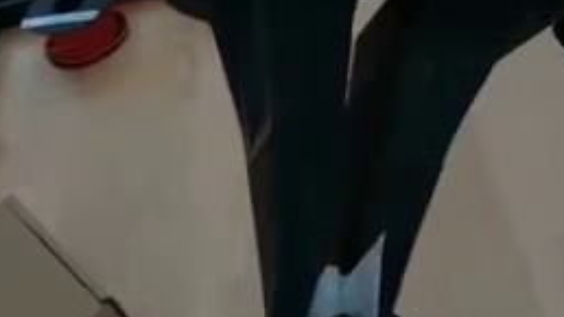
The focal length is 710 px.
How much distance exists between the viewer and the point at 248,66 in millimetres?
130

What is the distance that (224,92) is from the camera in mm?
475

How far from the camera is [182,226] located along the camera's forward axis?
0.41 meters

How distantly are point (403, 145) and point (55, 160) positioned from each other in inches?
15.42

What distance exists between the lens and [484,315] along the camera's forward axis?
0.33 meters

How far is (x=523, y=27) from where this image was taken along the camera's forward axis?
0.12m

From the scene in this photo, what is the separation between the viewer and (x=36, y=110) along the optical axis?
507mm

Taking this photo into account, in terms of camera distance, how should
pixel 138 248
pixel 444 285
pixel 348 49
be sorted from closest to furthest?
pixel 348 49 < pixel 444 285 < pixel 138 248

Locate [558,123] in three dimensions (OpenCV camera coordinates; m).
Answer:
(0.155, -0.019, 0.394)

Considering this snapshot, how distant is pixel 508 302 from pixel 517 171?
0.267ft

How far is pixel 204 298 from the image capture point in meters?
0.37

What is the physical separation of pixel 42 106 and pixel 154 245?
168mm

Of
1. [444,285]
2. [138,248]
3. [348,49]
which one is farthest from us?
[138,248]

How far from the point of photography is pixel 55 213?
17.22 inches

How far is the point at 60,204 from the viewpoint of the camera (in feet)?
1.45

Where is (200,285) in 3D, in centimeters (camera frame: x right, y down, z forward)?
(-4.4, 6.8, 37.6)

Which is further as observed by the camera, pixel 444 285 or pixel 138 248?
pixel 138 248

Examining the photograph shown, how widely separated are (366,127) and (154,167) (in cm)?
33.6

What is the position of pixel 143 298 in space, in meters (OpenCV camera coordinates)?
(-0.075, 0.076, 0.379)

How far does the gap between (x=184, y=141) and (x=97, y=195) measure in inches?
2.51

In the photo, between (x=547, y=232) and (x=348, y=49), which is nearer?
(x=348, y=49)

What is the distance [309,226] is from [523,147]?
12.05 inches

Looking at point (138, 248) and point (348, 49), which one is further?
point (138, 248)
